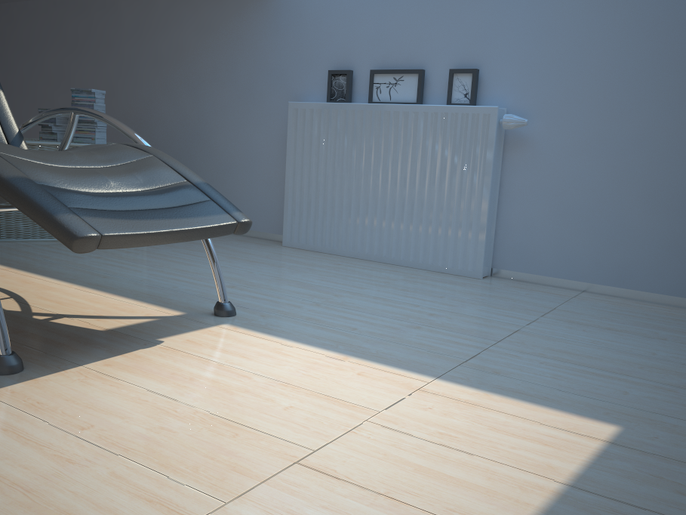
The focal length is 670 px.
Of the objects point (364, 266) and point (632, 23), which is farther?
point (364, 266)

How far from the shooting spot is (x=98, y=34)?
4.64m

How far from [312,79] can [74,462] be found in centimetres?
286

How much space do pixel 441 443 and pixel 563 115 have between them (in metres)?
2.06

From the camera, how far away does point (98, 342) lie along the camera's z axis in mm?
1887

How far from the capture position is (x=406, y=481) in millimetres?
1202

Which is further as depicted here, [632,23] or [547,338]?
[632,23]

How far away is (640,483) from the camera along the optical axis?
1.24 metres

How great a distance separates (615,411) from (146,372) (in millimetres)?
1148

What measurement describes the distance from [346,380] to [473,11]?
2.16 meters

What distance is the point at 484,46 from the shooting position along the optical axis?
315 cm

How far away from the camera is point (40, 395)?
1.49 m

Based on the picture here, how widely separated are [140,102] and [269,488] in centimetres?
383

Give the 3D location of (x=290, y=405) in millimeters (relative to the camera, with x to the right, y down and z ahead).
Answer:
(-118, 336, 1516)

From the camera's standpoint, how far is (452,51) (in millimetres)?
3240

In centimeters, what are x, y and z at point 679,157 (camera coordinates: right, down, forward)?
(138, -41, 275)

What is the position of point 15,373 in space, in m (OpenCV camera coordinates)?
(-0.79, 0.28, 1.61)

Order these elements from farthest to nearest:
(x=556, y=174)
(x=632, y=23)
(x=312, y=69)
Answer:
(x=312, y=69)
(x=556, y=174)
(x=632, y=23)

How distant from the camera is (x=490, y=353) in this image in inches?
78.8

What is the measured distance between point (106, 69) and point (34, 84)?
0.86 meters

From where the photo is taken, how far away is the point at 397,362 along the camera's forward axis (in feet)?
6.11

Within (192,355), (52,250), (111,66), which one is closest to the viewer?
(192,355)

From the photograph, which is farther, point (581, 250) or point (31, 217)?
point (581, 250)
